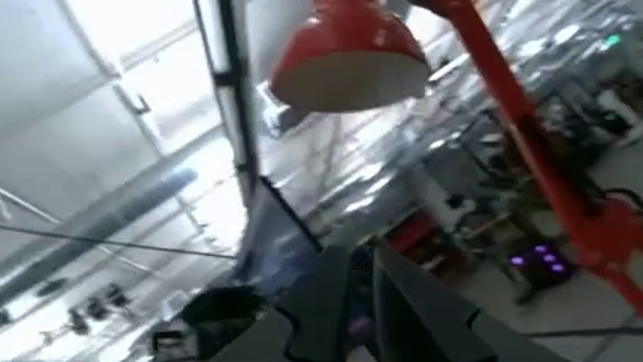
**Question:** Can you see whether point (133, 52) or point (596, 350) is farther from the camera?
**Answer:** Point (596, 350) sits farther back.

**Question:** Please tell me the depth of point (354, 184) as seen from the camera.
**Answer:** Estimated at 561 cm.

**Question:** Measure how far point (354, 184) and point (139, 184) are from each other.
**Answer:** About 261 cm, straight-line.

